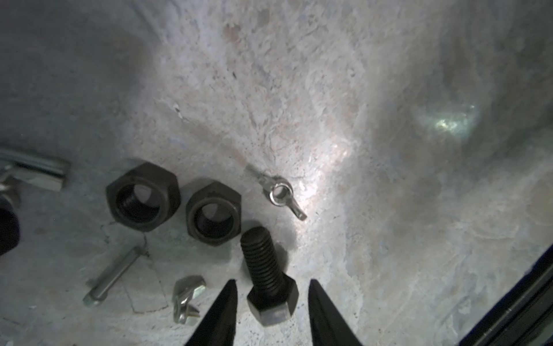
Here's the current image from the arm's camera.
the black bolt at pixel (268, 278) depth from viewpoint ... 10 centimetres
